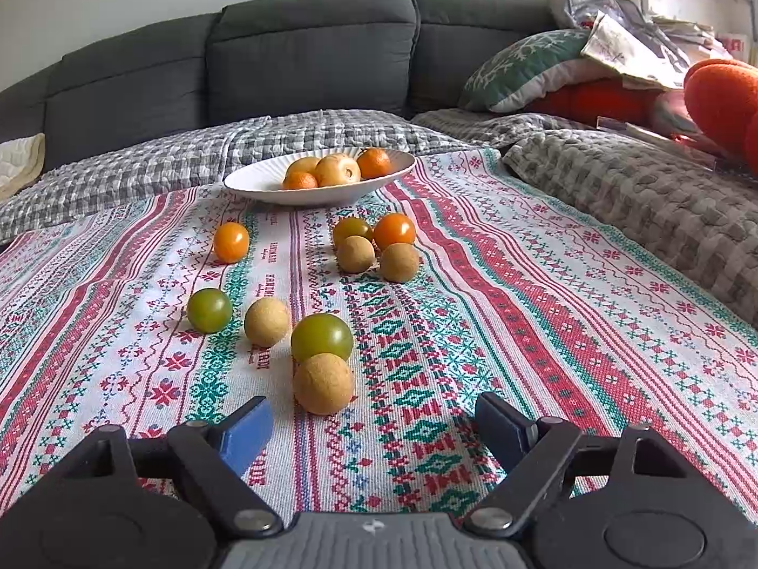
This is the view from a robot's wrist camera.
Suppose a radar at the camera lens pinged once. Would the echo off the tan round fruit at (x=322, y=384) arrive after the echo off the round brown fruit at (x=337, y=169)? no
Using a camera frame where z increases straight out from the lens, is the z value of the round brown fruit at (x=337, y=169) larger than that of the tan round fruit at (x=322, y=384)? yes
